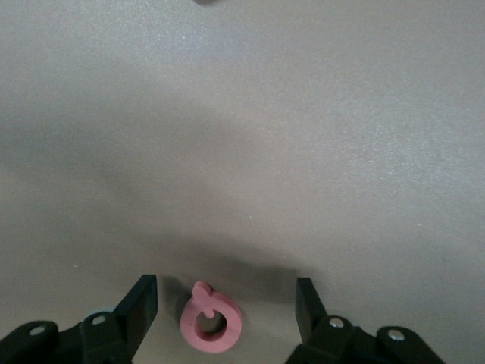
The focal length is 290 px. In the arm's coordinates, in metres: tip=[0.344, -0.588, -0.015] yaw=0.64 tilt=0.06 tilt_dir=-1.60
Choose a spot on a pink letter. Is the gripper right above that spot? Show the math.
Pink letter: pixel (211, 327)
Going straight down, the gripper lands at: (226, 296)
Gap right in the image ≈ -0.008 m
Gap up in the image ≈ -0.014 m
Image right, in the arm's axes = (cos(yaw), sin(yaw)) = (cos(0.64), sin(0.64)) = (0.802, 0.597)
Image up, in the arm's axes = (-sin(yaw), cos(yaw)) = (-0.597, 0.802)
Move = gap right × image right + gap up × image up = -0.008 × (0.802, 0.597) + (-0.014) × (-0.597, 0.802) = (0.002, -0.016) m
Target = tip + move = (0.344, -0.588) + (0.002, -0.016) = (0.346, -0.604) m
Length of the move = √(0.002² + (-0.016)²) = 0.016 m
Lined up (within 0.02 m)? 0.016 < 0.02, so yes
